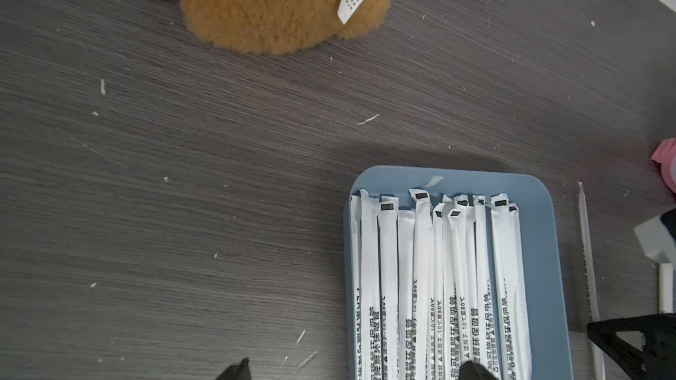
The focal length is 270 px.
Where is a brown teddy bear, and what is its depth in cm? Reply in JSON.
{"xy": [246, 23], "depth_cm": 17.9}
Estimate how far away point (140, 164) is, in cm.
18.0
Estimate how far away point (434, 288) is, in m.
0.226
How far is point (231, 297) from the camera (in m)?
0.188
